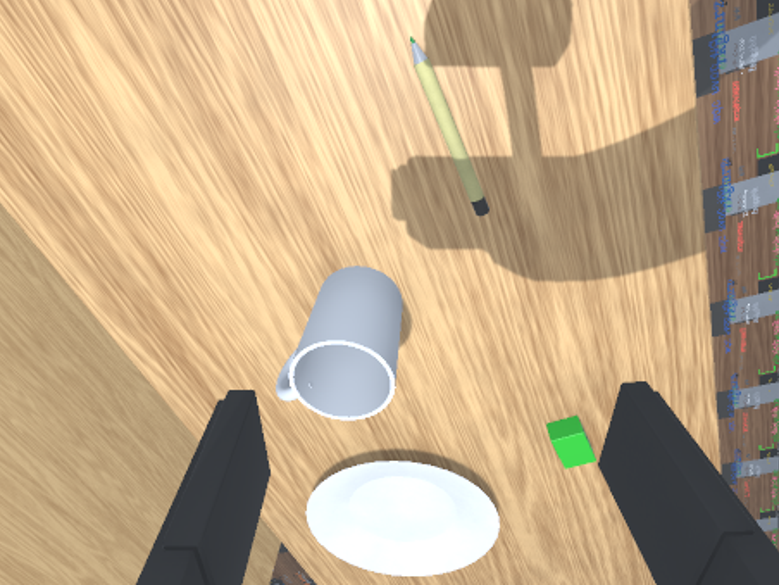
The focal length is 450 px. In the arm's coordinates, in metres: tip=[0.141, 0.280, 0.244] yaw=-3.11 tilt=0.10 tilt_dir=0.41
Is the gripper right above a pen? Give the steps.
Pen: at (448, 128)
Where the gripper would land: (431, 140)
Offset right in the picture ≈ 0.010 m
Offset up in the picture ≈ 0.011 m
Picture right, in the arm's axes = (cos(yaw), sin(yaw)) = (cos(-3.11), sin(-3.11)) = (-1.000, -0.032)
Picture up, in the arm's axes = (-sin(yaw), cos(yaw)) = (0.032, -1.000)
Move = offset right * picture right + offset up * picture up = 0.010 * (-1.000, -0.032) + 0.011 * (0.032, -1.000) = (-0.010, -0.011) m
Goal = tip + move = (0.141, 0.280) + (-0.010, -0.011) = (0.131, 0.269) m
Distance to move = sqrt((-0.010)^2 + (-0.011)^2) = 0.015 m
Lined up (within 0.02 m)? 0.015 < 0.02, so yes
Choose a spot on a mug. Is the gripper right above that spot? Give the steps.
Mug: at (347, 371)
Where the gripper would land: (431, 140)
Offset right in the picture ≈ -0.061 m
Offset up in the picture ≈ -0.167 m
Picture right, in the arm's axes = (cos(yaw), sin(yaw)) = (cos(-3.11), sin(-3.11)) = (-1.000, -0.032)
Picture up, in the arm's axes = (-sin(yaw), cos(yaw)) = (0.032, -1.000)
Move = offset right * picture right + offset up * picture up = -0.061 * (-1.000, -0.032) + (-0.167) * (0.032, -1.000) = (0.056, 0.169) m
Goal = tip + move = (0.141, 0.280) + (0.056, 0.169) = (0.197, 0.449) m
Distance to move = sqrt(0.056^2 + 0.169^2) = 0.178 m
Lined up (within 0.02 m)? 0.178 >= 0.02, so no
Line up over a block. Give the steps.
Block: at (571, 442)
Where the gripper would land: (431, 140)
Offset right in the picture ≈ 0.135 m
Offset up in the picture ≈ -0.268 m
Picture right, in the arm's axes = (cos(yaw), sin(yaw)) = (cos(-3.11), sin(-3.11)) = (-1.000, -0.032)
Picture up, in the arm's axes = (-sin(yaw), cos(yaw)) = (0.032, -1.000)
Move = offset right * picture right + offset up * picture up = 0.135 * (-1.000, -0.032) + (-0.268) * (0.032, -1.000) = (-0.144, 0.264) m
Goal = tip + move = (0.141, 0.280) + (-0.144, 0.264) = (-0.003, 0.544) m
Distance to move = sqrt((-0.144)^2 + 0.264^2) = 0.301 m
Lined up before the move (within 0.02 m)? 0.301 >= 0.02, so no
